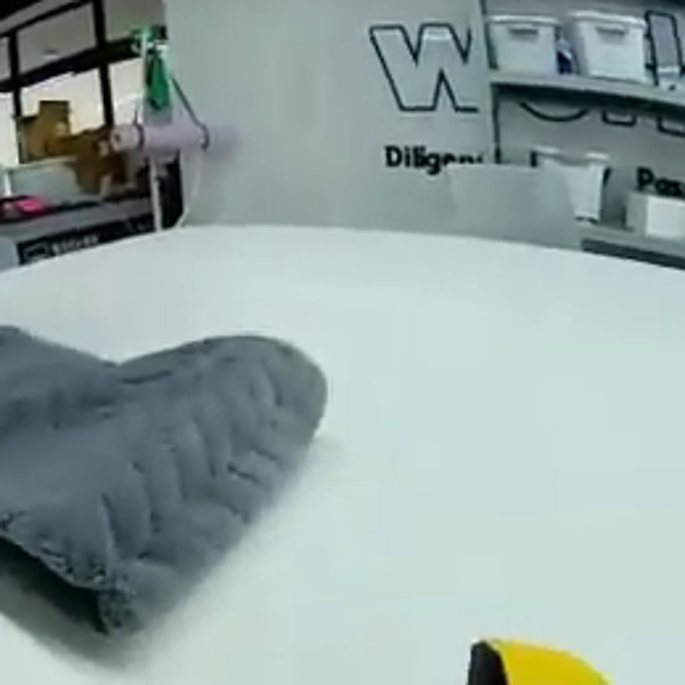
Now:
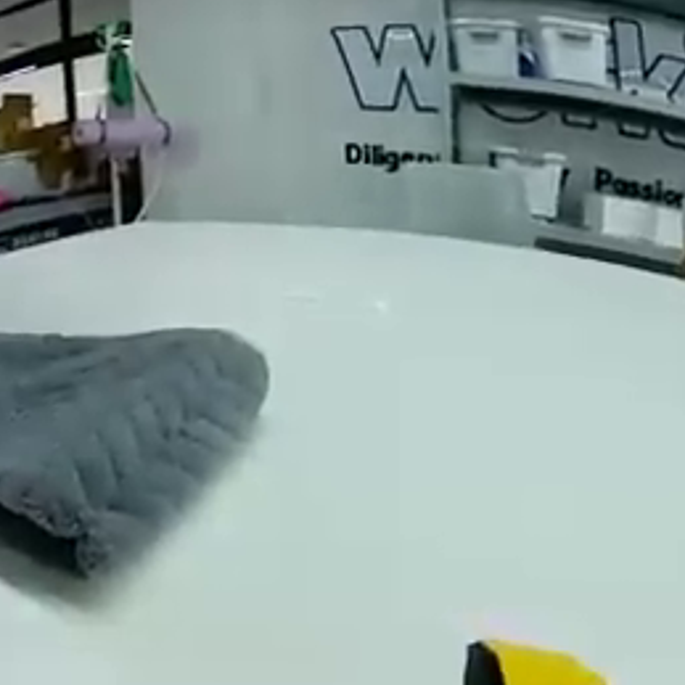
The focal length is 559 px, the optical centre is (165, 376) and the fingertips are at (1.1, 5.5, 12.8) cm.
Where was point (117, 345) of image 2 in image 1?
[168, 355]
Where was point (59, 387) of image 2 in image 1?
[102, 401]
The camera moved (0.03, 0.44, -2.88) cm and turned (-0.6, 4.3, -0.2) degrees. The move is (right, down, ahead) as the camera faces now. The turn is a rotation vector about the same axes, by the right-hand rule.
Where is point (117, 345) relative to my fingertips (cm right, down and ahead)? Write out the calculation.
In image 1: (168, 355)
Lens distortion: small
With the camera's turn undone = (168, 355) rotated by (0.6, -4.3, 0.2) degrees = (126, 349)
Shift in x = 126 - 117 = 9 px, too small to triangulate
Depth by eye ~ 34.6 cm
Right of the camera = (x - centre x) * depth / focal length = (117 - 165) * 34.6 / 559 = -3.0 cm
Down from the camera = (y - centre y) * depth / focal length = (345 - 376) * 34.6 / 559 = -1.9 cm
From the fingertips = (right, down, depth) - fingertips = (-3.0, -1.9, 34.6) - (1.1, 5.5, 12.8) = (-4.1, -7.4, 21.8) cm
If I closed now, would that point be between the fingertips? no
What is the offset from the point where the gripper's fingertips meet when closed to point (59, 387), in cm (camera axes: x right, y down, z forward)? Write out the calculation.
In image 1: (102, 401)
Lens distortion: small
With the camera's turn undone = (102, 401) rotated by (0.6, -4.3, 0.2) degrees = (59, 395)
Shift in y = 395 - 387 = 8 px, too small to triangulate
Depth by eye ~ 30.7 cm
Right of the camera = (x - centre x) * depth / focal length = (59 - 165) * 30.7 / 559 = -5.8 cm
Down from the camera = (y - centre y) * depth / focal length = (387 - 376) * 30.7 / 559 = 0.6 cm
From the fingertips = (right, down, depth) - fingertips = (-5.8, 0.6, 30.7) - (1.1, 5.5, 12.8) = (-6.9, -4.9, 17.9) cm
If I closed now, would that point be between the fingertips? no
